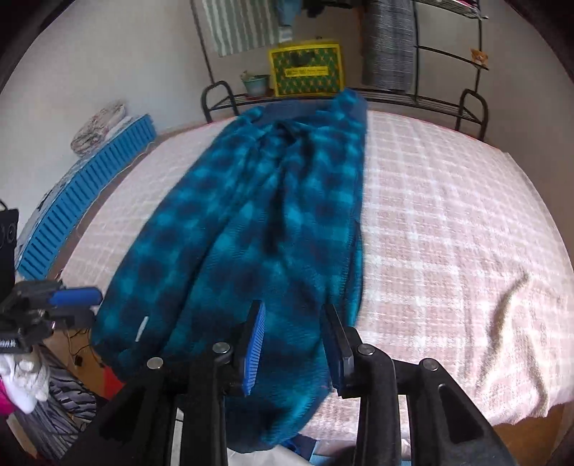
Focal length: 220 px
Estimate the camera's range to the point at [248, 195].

Close to 0.276 m.

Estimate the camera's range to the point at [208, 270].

Close to 0.201 m.

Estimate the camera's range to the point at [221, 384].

Close to 0.060 m.

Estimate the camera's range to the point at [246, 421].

Close to 0.121 m.

